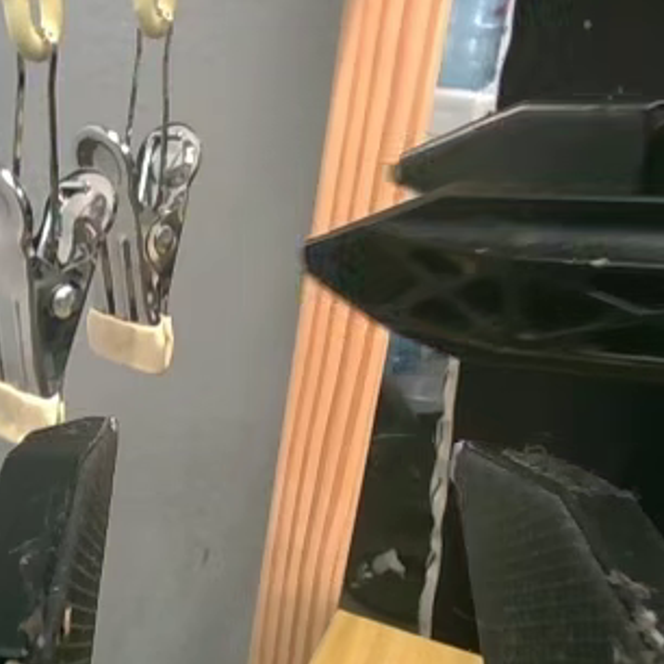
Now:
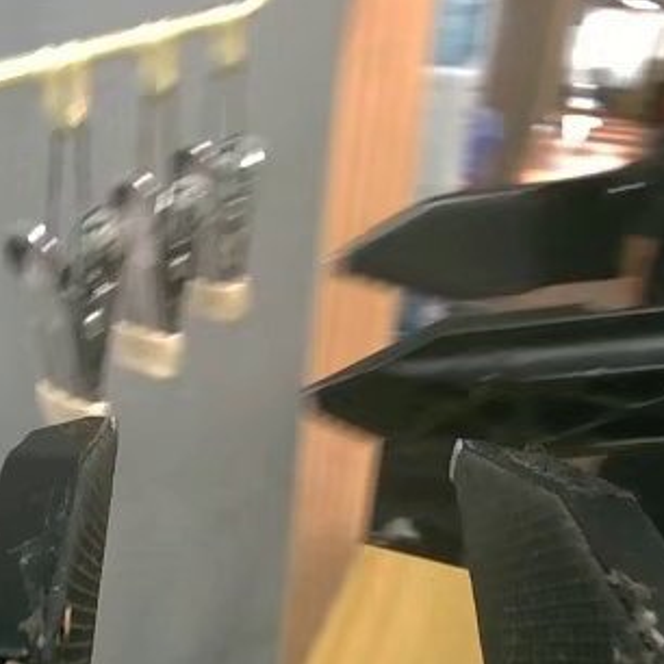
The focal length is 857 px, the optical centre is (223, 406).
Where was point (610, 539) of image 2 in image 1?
on the gripper
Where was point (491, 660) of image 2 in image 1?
on the gripper
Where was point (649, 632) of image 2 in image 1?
on the gripper
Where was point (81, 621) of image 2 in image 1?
on the gripper
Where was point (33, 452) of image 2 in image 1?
on the gripper
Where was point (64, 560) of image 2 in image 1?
on the gripper
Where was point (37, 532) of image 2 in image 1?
on the gripper
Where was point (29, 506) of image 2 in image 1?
on the gripper
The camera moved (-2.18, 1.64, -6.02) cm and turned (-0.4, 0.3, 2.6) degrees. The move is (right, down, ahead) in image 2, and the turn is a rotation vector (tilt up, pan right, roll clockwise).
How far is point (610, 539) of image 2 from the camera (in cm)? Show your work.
In image 1: it moves with the camera, so can't triangulate
Depth ≈ 7.3 cm
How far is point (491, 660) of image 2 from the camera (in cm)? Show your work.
In image 1: it moves with the camera, so can't triangulate
Depth ≈ 9.1 cm
